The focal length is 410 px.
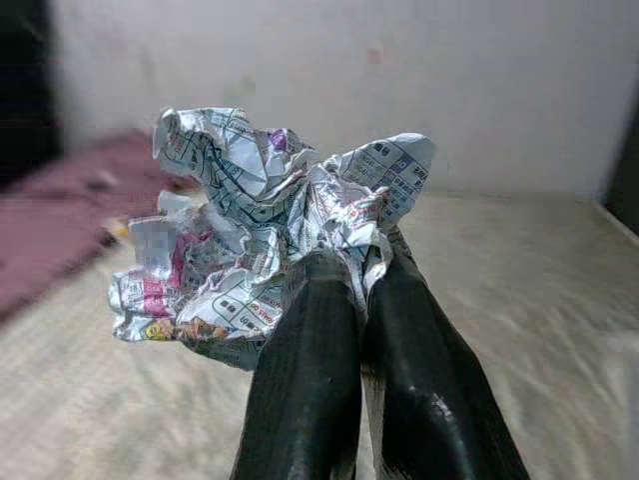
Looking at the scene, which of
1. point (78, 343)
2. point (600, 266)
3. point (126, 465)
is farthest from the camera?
point (600, 266)

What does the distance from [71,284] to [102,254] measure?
106 mm

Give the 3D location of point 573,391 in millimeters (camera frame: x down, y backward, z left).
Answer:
(214, -569, -356)

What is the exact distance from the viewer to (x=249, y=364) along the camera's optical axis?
4.51 inches

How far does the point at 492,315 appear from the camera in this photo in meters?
0.72

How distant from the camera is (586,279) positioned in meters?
0.81

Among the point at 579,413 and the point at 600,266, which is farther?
the point at 600,266

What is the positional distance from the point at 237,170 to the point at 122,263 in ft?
2.77

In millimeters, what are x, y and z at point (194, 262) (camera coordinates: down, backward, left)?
(8, -137, 42)

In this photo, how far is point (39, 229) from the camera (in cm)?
94.1

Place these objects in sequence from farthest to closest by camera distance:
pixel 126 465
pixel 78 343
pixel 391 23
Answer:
1. pixel 391 23
2. pixel 78 343
3. pixel 126 465

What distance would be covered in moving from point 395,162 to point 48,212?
113.8 cm

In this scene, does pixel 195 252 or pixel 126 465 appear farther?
pixel 126 465

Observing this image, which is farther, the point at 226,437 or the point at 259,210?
the point at 226,437

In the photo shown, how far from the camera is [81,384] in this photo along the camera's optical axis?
1.913 feet

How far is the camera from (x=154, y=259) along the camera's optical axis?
140 millimetres

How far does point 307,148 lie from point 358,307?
0.225 feet

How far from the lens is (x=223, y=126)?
5.07 inches

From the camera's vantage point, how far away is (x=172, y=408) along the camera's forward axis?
0.55 metres

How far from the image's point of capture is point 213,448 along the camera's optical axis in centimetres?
49.5

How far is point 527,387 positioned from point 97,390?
60.6 centimetres

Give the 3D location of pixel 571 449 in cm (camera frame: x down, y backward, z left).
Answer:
(25.4, -49.3, -30.5)

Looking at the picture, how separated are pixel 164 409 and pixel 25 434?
0.542 feet
